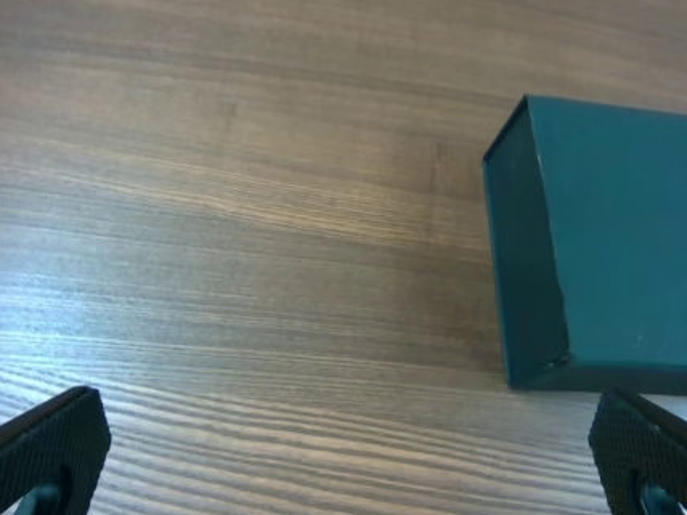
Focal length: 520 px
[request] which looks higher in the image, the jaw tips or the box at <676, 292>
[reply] the box at <676, 292>
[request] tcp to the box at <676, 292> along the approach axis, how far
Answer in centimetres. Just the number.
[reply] 18.3
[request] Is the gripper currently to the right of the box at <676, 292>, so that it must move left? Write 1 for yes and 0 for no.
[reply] 0
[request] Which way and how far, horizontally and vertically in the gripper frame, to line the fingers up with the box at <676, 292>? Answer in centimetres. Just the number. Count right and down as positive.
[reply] 18.8, 9.4
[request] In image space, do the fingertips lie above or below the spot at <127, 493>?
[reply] above
